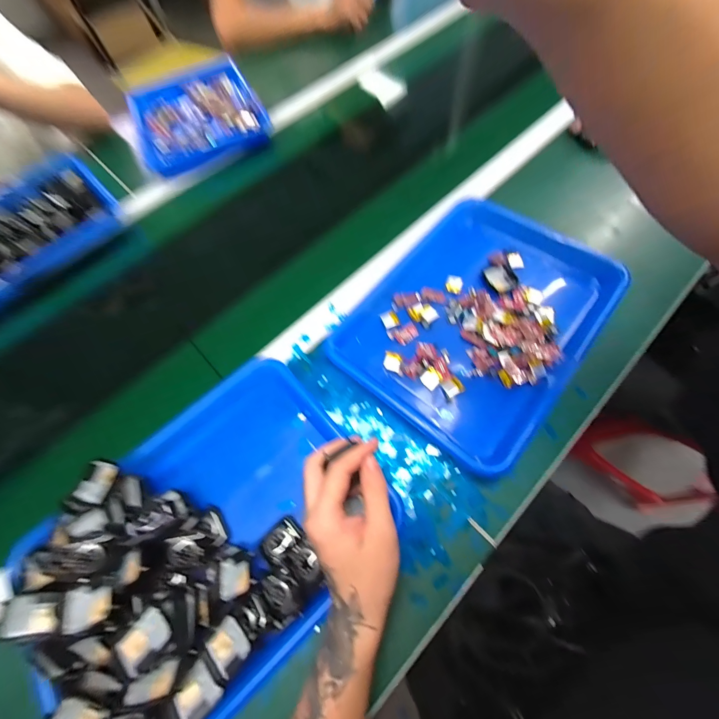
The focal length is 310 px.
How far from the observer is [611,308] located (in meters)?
0.37

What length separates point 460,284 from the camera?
0.42 meters

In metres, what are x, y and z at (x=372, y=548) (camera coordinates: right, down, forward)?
(0.009, 0.140, 0.229)

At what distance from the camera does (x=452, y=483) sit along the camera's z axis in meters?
0.33

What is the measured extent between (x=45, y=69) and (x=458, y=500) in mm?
1033

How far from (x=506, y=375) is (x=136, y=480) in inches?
16.30

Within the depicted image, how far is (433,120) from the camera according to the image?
3.441ft

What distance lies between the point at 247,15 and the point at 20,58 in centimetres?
49.0

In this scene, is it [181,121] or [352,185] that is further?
[352,185]

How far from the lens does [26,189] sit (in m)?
0.61

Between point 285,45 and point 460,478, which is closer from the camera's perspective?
point 460,478

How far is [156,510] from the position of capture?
0.30 m

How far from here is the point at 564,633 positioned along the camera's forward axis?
13.76 inches

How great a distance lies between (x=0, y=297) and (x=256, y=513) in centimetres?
54.7

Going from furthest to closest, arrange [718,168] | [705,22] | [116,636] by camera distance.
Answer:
[116,636] > [718,168] > [705,22]

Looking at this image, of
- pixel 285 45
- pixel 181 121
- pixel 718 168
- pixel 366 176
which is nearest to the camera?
pixel 718 168

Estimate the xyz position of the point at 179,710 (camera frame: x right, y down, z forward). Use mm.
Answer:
(-148, 289, 254)

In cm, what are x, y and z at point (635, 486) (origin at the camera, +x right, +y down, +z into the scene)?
(71.3, 32.9, 79.8)

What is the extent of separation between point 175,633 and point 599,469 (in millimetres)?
988

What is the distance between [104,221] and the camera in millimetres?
513

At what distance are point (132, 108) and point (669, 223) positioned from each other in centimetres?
94.0

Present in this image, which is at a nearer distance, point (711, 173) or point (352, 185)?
point (711, 173)

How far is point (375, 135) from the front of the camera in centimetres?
110.1
